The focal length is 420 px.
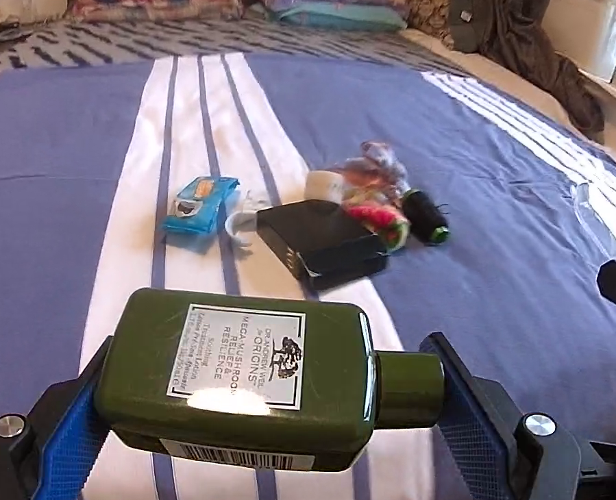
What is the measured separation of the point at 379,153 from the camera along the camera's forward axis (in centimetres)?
36.9

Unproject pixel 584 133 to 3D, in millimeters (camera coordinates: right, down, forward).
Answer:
(838, -335, 1040)

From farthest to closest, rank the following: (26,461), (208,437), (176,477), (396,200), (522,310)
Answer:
1. (396,200)
2. (522,310)
3. (176,477)
4. (208,437)
5. (26,461)

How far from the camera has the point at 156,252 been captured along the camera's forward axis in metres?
0.311

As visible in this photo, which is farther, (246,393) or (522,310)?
(522,310)

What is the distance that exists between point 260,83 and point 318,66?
211 millimetres

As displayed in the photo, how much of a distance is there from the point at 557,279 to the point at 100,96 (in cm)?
68.3

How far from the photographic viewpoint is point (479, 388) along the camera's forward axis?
87mm

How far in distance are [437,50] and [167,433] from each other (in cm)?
161.6

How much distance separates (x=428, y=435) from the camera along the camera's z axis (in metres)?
0.228

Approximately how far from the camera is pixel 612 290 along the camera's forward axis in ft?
0.517

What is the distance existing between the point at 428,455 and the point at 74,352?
0.731 ft

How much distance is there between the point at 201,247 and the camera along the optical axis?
323 millimetres

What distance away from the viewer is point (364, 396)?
0.288ft

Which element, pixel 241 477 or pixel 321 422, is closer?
pixel 321 422

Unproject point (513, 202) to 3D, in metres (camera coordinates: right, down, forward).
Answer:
(0.251, -0.055, 0.470)

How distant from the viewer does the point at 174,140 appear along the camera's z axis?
48.7 cm

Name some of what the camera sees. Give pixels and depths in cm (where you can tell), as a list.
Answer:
- blue wrapper (201, 212): 32.5 cm
- purple striped bedspread (1, 198): 34.1 cm
- dark green bottle (235, 376): 8.8 cm
- black box (324, 242): 31.2 cm
- white tape roll (322, 183): 35.4 cm
- black thread spool (425, 214)
